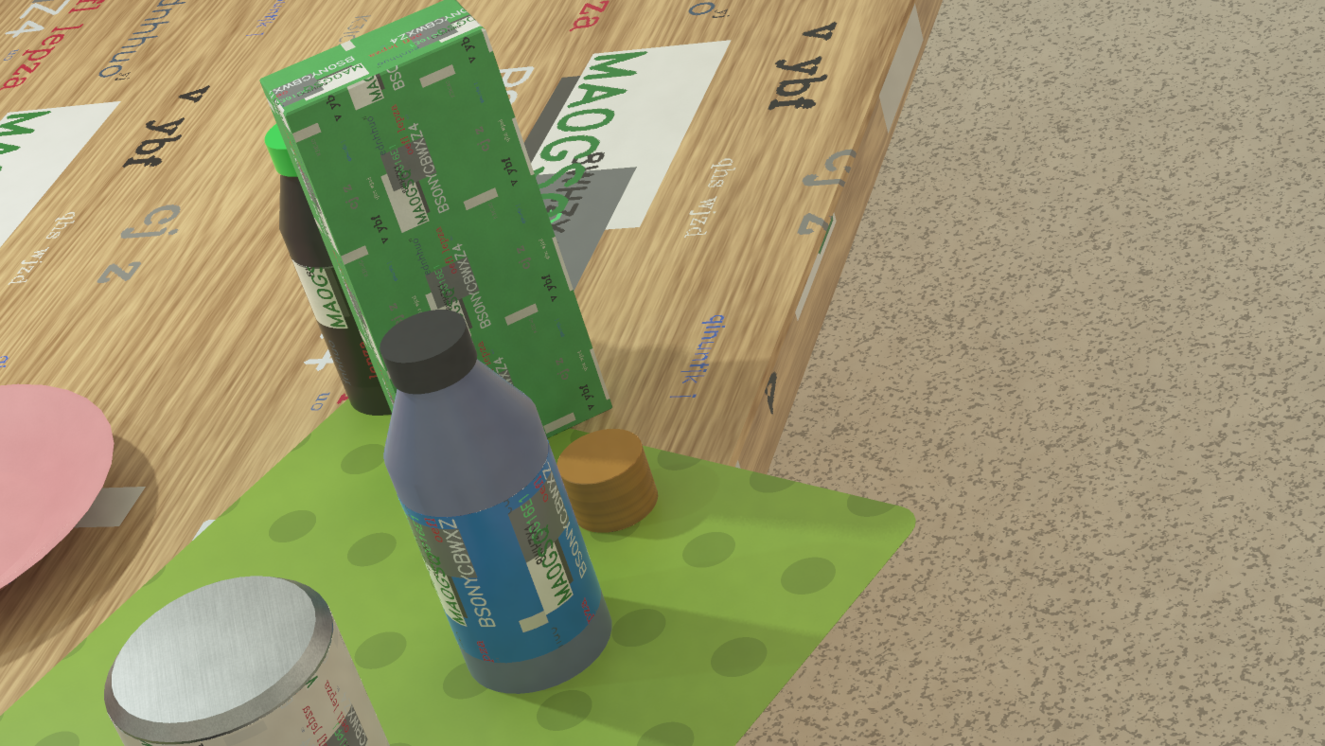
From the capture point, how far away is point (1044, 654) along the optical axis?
68.69 inches

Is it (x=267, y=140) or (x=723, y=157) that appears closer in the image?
(x=267, y=140)

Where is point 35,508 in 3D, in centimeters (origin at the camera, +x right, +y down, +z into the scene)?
(-26.7, 5.8, 105.7)

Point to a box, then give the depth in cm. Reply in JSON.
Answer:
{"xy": [437, 203], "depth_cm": 93.9}

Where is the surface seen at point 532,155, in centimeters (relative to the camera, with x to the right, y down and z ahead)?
(-6.3, -10.5, 120.8)

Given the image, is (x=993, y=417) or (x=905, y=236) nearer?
(x=993, y=417)

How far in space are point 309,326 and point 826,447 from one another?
92.8 cm

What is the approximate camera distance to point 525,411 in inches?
33.21

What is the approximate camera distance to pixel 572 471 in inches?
37.06

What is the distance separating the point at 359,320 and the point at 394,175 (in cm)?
7.5

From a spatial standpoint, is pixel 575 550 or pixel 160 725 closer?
pixel 160 725

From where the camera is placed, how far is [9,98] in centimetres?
142.8

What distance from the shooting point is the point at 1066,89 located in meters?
2.37

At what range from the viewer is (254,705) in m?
0.74

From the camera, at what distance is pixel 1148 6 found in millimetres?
2461

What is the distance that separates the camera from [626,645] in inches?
35.00

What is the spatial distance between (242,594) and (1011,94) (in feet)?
5.60

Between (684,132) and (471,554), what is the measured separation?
1.285 feet
